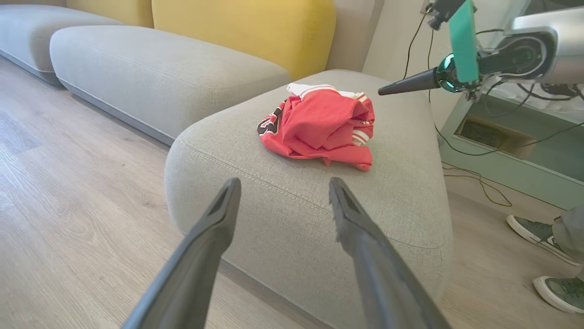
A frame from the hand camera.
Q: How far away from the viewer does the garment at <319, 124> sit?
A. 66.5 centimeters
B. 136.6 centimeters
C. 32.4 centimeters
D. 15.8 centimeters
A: C.
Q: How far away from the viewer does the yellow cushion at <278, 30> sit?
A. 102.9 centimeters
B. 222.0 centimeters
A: A.
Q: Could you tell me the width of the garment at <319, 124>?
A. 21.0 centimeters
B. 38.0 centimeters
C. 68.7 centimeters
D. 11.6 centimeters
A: D.
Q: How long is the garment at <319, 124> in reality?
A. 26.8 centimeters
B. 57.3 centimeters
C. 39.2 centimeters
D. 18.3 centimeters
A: D.
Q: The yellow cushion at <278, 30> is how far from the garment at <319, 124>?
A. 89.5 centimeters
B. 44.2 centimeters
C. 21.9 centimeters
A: A.
